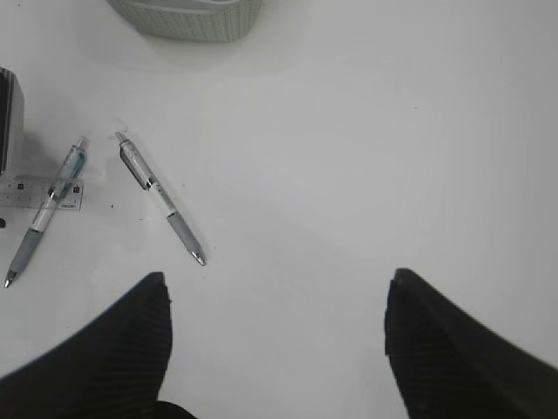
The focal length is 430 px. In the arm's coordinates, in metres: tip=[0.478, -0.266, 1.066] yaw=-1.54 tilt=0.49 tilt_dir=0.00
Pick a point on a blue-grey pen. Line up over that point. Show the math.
Blue-grey pen: pixel (131, 156)
Going straight down, the gripper lands at: (265, 238)
Error right in the image ≈ -0.125 m
Error up in the image ≈ 0.077 m
Image right, in the arm's axes = (cos(yaw), sin(yaw)) = (cos(-1.54), sin(-1.54)) = (0.031, -1.000)
Image up, in the arm's axes = (-sin(yaw), cos(yaw)) = (1.000, 0.031)
Move = error right · image right + error up · image up = -0.125 · (0.031, -1.000) + 0.077 · (1.000, 0.031) = (0.073, 0.127) m
Target = tip + move = (0.478, -0.266) + (0.073, 0.127) = (0.551, -0.139) m
Length of the move = √(0.073² + 0.127²) = 0.146 m
Lined up already (within 0.02 m)? 0.146 ≥ 0.02, so no
